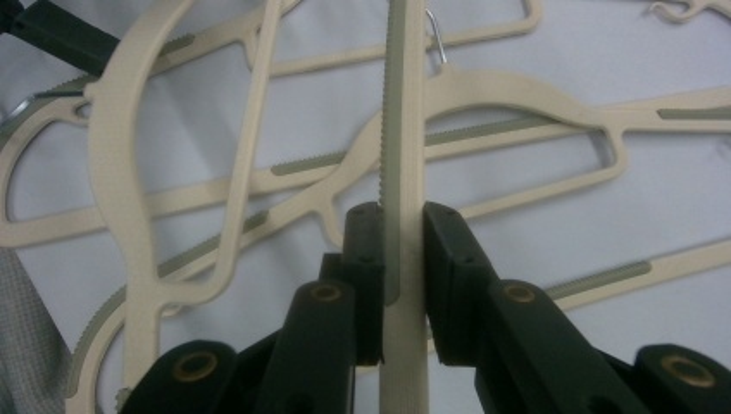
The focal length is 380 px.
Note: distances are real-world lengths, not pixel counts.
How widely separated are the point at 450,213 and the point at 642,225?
0.152m

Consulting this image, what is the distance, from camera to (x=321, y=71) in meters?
0.188

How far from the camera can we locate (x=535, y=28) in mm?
198

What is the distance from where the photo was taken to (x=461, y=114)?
7.47 inches

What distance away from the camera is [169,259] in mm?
174

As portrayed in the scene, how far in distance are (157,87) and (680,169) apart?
0.888 ft

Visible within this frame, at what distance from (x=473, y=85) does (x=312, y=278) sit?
0.400ft

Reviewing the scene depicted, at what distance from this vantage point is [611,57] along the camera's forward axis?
20.0 centimetres

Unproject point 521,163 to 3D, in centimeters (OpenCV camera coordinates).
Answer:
(8.0, -2.2, 19.1)

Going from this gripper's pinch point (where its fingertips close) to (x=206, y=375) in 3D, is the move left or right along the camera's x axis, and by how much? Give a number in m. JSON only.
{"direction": "left", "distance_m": 0.032}

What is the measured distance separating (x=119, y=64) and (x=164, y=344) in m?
0.120

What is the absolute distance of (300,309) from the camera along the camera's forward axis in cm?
6.5

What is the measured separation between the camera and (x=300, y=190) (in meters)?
0.182

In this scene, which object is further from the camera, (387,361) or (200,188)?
(200,188)

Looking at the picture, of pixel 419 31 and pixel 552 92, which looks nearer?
pixel 419 31

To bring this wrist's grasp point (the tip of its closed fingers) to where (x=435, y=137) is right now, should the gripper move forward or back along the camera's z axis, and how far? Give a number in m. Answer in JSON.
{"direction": "forward", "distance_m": 0.074}

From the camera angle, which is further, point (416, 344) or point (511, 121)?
point (511, 121)

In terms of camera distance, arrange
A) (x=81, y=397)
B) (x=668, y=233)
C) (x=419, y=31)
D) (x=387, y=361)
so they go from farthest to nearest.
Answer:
(x=668, y=233)
(x=81, y=397)
(x=419, y=31)
(x=387, y=361)

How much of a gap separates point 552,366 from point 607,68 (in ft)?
0.671

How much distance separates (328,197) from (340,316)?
0.118m

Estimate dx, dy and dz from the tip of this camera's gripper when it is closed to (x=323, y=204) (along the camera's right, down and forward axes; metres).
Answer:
(-0.029, -0.008, 0.066)

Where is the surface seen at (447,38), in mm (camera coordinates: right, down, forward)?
(43, -87, 193)

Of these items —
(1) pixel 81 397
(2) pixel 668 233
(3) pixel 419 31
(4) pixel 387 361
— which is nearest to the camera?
(4) pixel 387 361

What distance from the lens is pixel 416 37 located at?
13.1 centimetres

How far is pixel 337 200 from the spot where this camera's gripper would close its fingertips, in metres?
0.073

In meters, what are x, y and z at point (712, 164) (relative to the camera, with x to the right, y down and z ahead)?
(0.185, -0.022, 0.198)

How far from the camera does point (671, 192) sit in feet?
0.639
